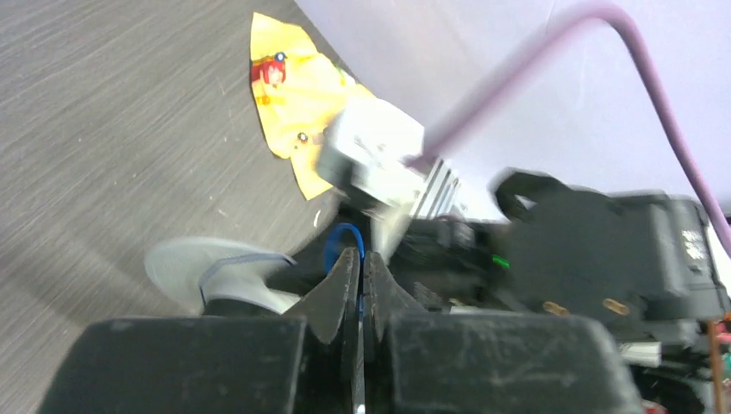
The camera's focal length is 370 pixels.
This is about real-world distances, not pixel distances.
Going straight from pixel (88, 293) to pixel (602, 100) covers 0.74 metres.
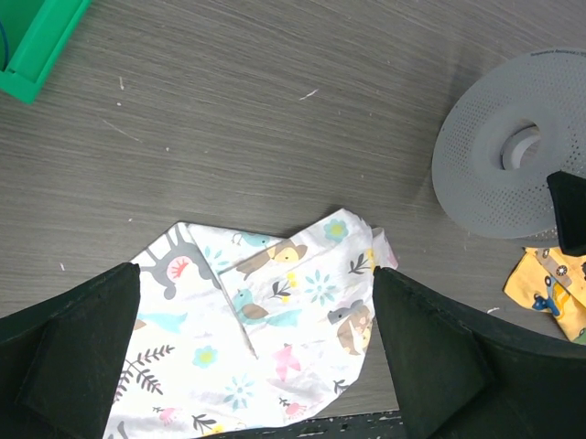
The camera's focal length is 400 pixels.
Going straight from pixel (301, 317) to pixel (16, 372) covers 0.37 metres.
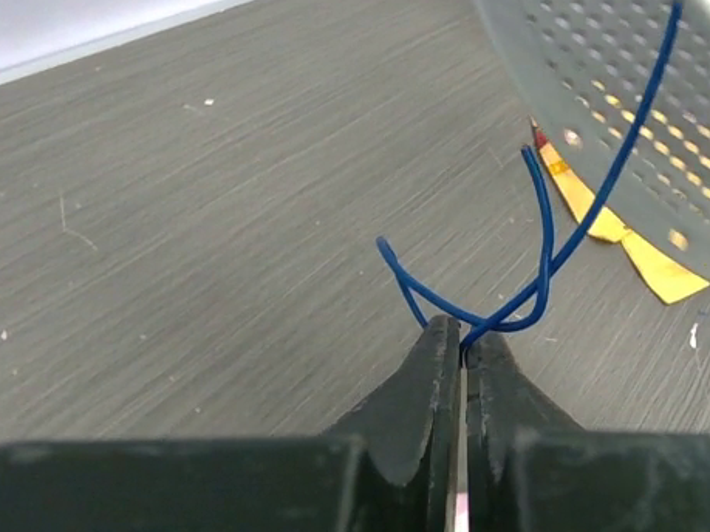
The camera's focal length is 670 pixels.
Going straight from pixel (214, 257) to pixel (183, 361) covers 0.09 metres.
